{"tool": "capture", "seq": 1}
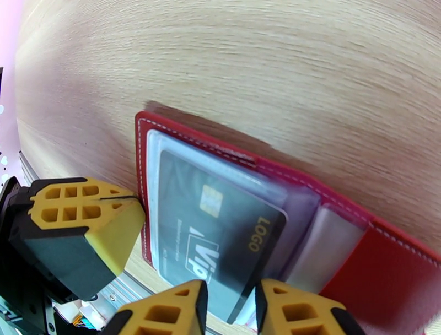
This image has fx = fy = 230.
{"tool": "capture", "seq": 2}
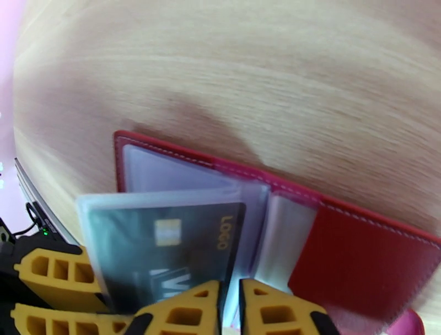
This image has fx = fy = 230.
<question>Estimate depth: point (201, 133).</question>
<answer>0.091 m</answer>
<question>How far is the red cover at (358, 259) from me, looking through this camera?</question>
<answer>0.069 m</answer>
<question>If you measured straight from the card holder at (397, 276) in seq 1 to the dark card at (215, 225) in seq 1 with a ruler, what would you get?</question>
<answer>0.075 m</answer>
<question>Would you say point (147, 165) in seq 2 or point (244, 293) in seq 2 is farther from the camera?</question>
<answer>point (147, 165) in seq 2</answer>
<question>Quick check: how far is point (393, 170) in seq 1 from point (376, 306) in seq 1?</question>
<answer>0.057 m</answer>
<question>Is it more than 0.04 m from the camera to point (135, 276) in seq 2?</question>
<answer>yes</answer>
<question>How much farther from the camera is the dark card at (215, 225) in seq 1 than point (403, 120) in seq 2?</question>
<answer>0.033 m</answer>
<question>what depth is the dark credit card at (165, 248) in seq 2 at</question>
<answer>0.079 m</answer>
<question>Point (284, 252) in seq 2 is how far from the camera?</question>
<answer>0.085 m</answer>
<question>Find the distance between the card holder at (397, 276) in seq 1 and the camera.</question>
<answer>0.060 m</answer>
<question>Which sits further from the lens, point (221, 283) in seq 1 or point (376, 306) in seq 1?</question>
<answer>point (221, 283) in seq 1</answer>
